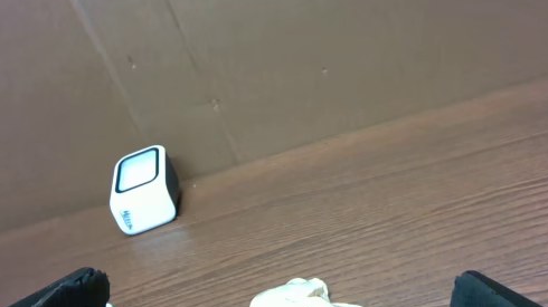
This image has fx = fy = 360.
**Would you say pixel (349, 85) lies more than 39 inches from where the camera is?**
no

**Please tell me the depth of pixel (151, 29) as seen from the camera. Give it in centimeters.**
56.5

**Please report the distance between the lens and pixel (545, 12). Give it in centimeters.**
51.4

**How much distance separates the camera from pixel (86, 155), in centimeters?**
67.6

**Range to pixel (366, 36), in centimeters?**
54.6

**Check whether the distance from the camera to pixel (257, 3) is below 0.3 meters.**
no

